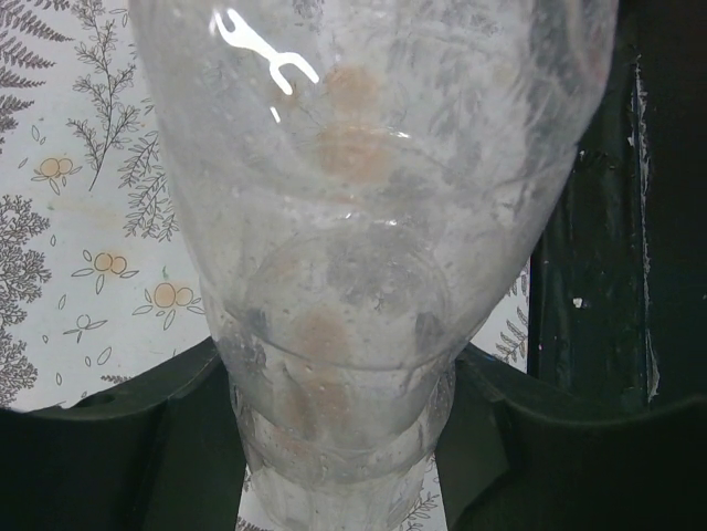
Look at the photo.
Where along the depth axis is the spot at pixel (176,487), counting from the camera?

around 7.3 cm

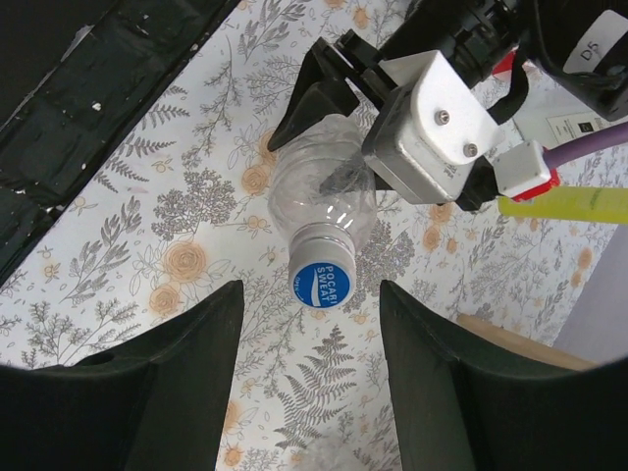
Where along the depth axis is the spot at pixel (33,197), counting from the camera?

around 31.5 cm

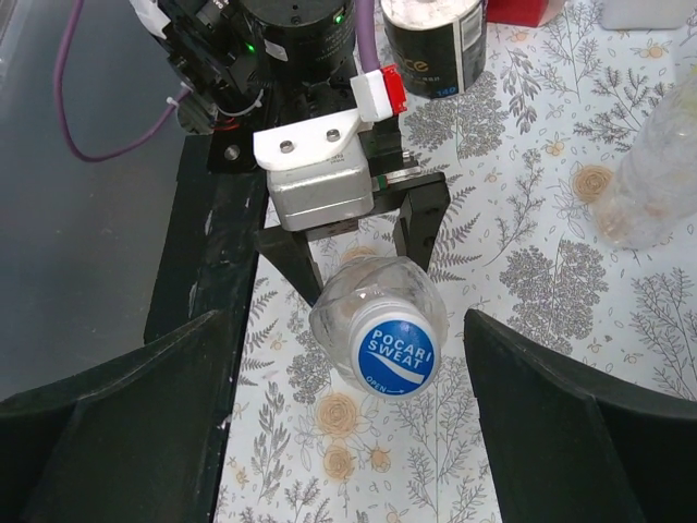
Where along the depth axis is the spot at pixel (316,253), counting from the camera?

around 45.3 cm

